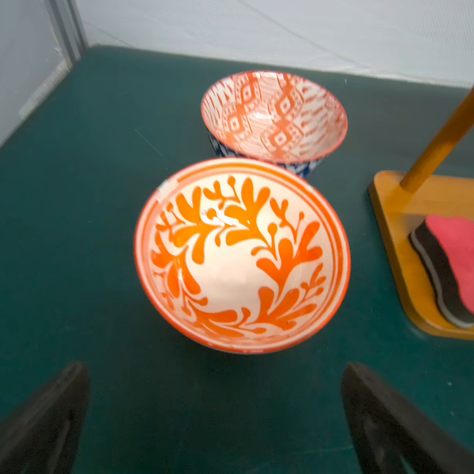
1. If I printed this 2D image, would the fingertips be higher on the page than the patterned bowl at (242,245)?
nope
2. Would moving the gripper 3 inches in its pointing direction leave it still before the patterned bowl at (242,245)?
yep
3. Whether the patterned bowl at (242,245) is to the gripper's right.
yep
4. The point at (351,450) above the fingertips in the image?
nope
